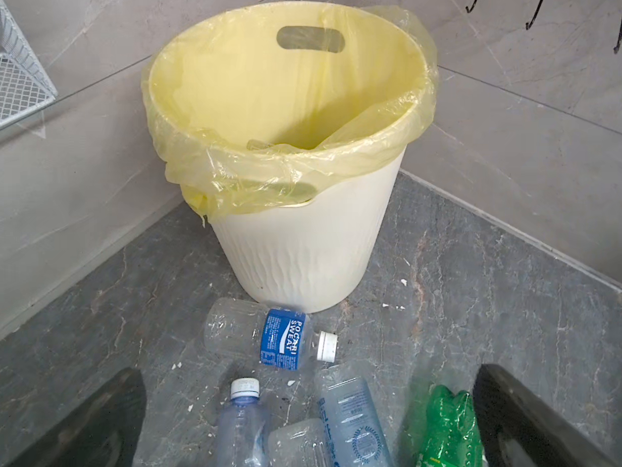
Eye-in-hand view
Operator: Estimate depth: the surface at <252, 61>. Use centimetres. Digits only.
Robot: 42.2
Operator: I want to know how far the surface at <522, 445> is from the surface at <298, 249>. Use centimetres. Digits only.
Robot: 27.5
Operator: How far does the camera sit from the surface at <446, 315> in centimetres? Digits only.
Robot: 48.7
